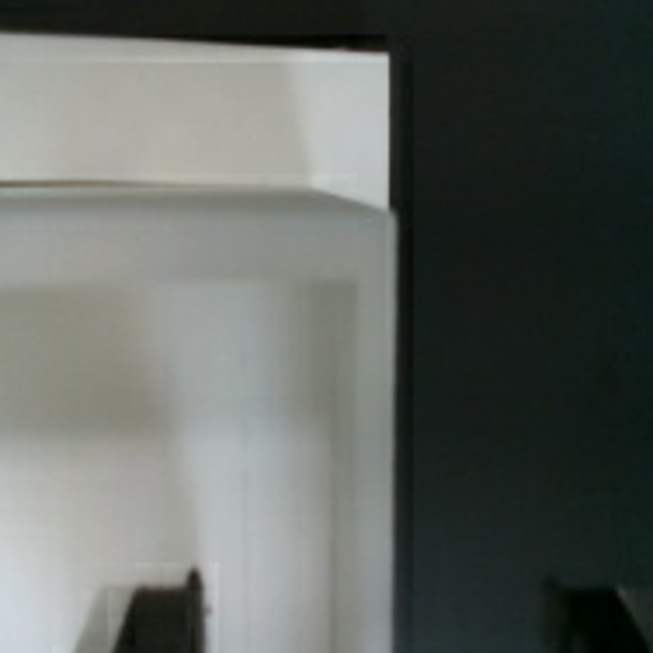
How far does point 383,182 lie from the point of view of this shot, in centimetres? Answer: ~15.1 centimetres
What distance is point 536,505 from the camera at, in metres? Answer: ~0.194 metres
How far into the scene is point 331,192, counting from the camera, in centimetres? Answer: ~15.0 centimetres
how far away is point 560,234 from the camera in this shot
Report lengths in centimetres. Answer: ~18.6 centimetres
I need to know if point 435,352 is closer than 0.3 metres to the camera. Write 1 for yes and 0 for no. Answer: 1
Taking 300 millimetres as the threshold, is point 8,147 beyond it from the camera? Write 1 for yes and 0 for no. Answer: 0
